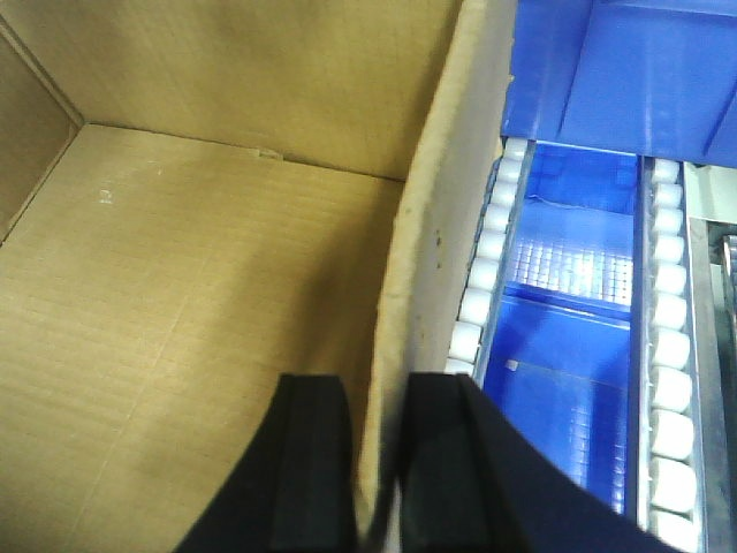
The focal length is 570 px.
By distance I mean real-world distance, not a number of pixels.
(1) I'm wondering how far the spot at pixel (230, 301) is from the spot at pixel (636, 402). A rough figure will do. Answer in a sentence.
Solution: In the real scene, the spot at pixel (636, 402) and the spot at pixel (230, 301) are separated by 11 in, point to point.
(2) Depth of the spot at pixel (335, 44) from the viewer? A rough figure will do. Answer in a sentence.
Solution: Relative to the camera, the spot at pixel (335, 44) sits at a depth of 11 in.
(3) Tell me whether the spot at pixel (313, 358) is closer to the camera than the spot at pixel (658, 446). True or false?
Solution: True.
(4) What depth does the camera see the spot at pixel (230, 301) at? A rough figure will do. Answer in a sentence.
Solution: The camera depth at the spot at pixel (230, 301) is 13 in.
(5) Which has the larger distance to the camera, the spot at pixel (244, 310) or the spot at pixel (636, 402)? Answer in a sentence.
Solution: Between the spot at pixel (244, 310) and the spot at pixel (636, 402), the greater distance from the camera belongs to the spot at pixel (636, 402).
